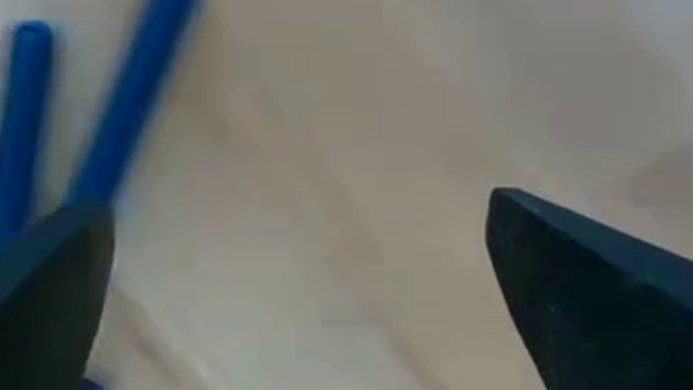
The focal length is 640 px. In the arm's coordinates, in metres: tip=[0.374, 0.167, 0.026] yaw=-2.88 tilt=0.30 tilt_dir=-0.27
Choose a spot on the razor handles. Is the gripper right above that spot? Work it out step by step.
Razor handles: at (137, 84)
Spot straight below the gripper: (341, 179)
Gap right in the picture ≈ -0.043 m
Gap up in the picture ≈ 0.020 m
Picture right, in the arm's axes = (cos(yaw), sin(yaw)) = (cos(-2.88), sin(-2.88)) = (-0.966, -0.259)
Picture up, in the arm's axes = (-sin(yaw), cos(yaw)) = (0.259, -0.966)
Move = gap right × picture right + gap up × picture up = -0.043 × (-0.966, -0.259) + 0.020 × (0.259, -0.966) = (0.047, -0.008) m
Goal = tip + move = (0.374, 0.167) + (0.047, -0.008) = (0.421, 0.159) m
Distance to move = √(0.047² + (-0.008)²) = 0.048 m
Lined up (within 0.02 m)? 0.048 ≥ 0.02, so no
